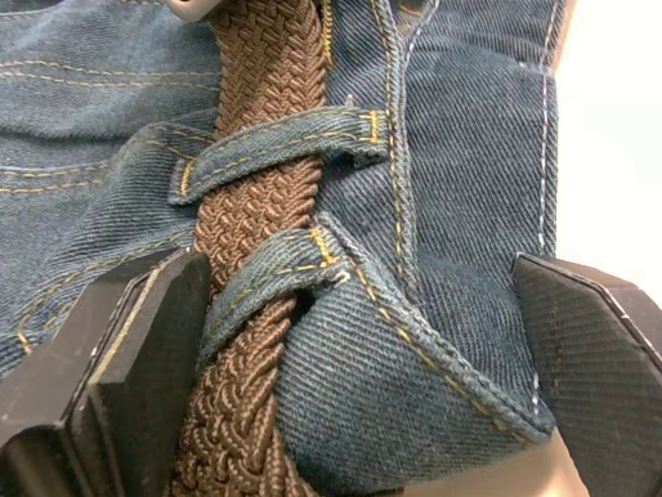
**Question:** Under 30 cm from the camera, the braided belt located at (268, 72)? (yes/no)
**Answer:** Yes.

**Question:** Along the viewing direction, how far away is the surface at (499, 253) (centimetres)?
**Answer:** 10.5 cm.

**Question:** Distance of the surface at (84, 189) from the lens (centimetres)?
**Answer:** 12.8 cm.

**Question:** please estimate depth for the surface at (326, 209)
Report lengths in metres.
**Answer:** 0.100 m.

